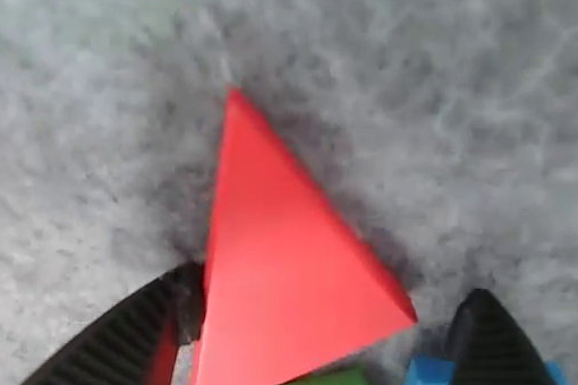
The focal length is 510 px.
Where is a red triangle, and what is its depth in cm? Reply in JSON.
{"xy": [280, 255], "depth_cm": 10.8}
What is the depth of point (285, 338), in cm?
11.8
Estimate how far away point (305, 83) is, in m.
0.089
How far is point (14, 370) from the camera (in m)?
0.141
